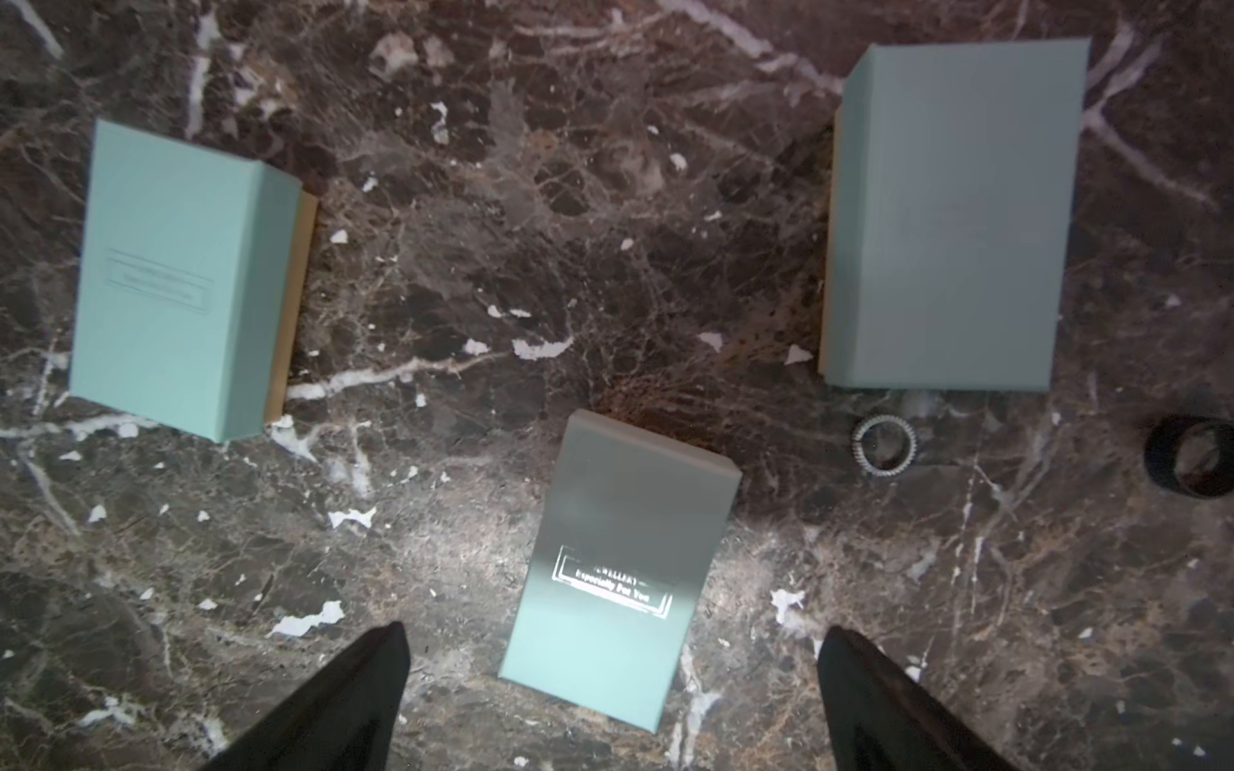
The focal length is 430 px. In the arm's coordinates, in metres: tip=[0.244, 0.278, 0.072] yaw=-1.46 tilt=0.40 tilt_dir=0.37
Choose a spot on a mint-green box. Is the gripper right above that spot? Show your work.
Mint-green box: at (949, 213)
Where the gripper would land: (625, 574)
Error right in the image ≈ 0.084 m
Error up in the image ≈ 0.093 m
Image right, in the arm's axes = (cos(yaw), sin(yaw)) = (cos(-1.46), sin(-1.46)) = (0.111, -0.994)
Image up, in the arm's axes = (-sin(yaw), cos(yaw)) = (0.994, 0.111)
Move = error right × image right + error up × image up = 0.084 × (0.111, -0.994) + 0.093 × (0.994, 0.111) = (0.102, -0.073) m
Target = tip + move = (0.244, 0.278) + (0.102, -0.073) = (0.346, 0.205) m
Distance to move = √(0.102² + (-0.073)²) = 0.125 m
Lined up (within 0.02 m)? 0.125 ≥ 0.02, so no
